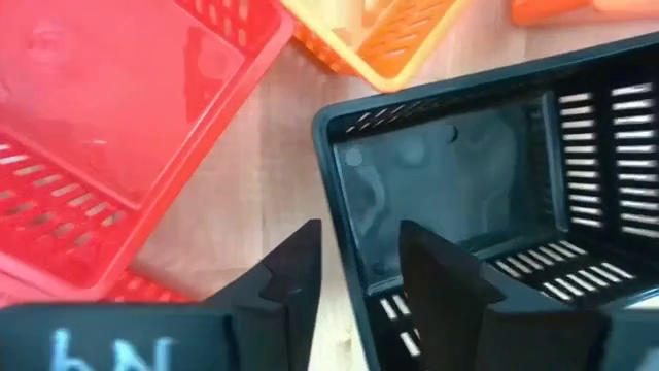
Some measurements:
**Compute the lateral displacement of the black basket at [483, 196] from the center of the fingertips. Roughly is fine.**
0.08 m right

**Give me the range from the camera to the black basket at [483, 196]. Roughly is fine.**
0.19 m

